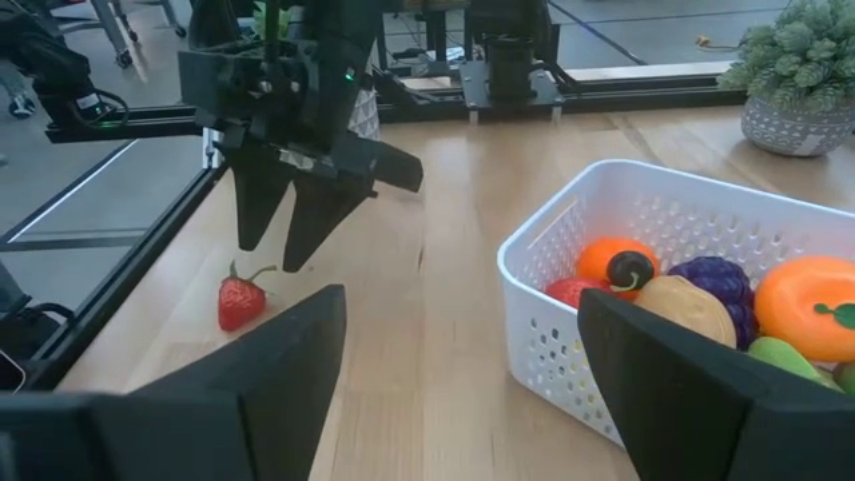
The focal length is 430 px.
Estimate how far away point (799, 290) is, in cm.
21.7
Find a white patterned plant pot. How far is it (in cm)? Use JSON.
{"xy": [796, 132], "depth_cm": 42.3}
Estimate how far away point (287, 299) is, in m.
0.327
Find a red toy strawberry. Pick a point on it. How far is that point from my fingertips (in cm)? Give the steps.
Where the fingertips would meet: at (467, 311), depth: about 10.9 cm
Red toy strawberry: at (242, 305), depth: about 29.4 cm
Forward = object depth - fingertip depth = 29.4 - 10.9 = 18.5 cm
Right of the fingertips: about -13.6 cm
Down from the fingertips: about 2.8 cm
Straight-line distance = sqrt(forward^2 + right^2 + down^2) = sqrt(18.5^2 + (-13.6)^2 + 2.8^2) = 23.1 cm
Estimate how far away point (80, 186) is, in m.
2.511
